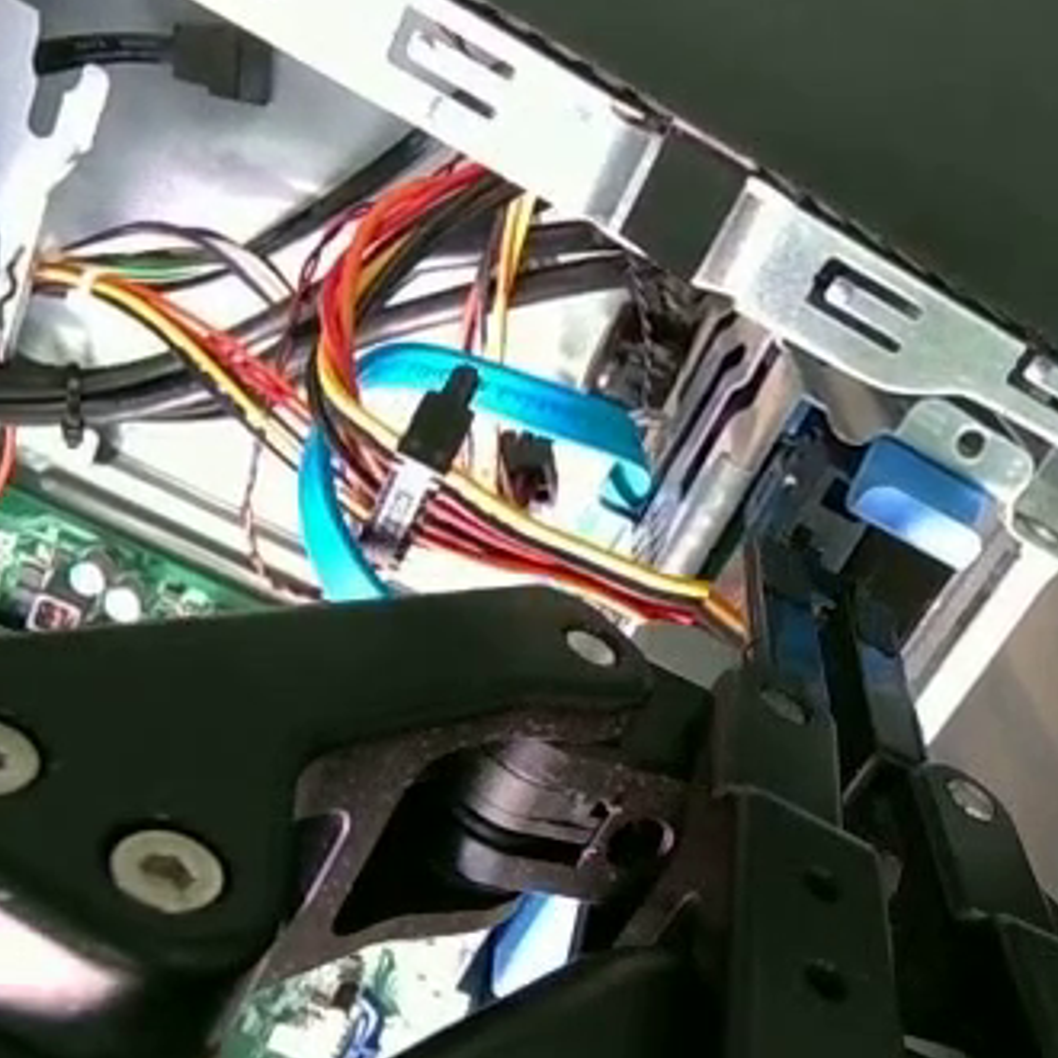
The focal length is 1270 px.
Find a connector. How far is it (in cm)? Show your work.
Location: (213, 56)
Endpoints: (170, 51), (274, 72)
Apparent size = sqrt((274 - 170)^2 + (72 - 51)^2) = 106 px
Real size: about 2.1 cm
Depth = focal length * real size / apparent size = 1270 * 2.1 / 106 = 25.2 cm
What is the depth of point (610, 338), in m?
0.278
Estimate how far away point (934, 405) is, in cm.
14.7
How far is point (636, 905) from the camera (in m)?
0.118
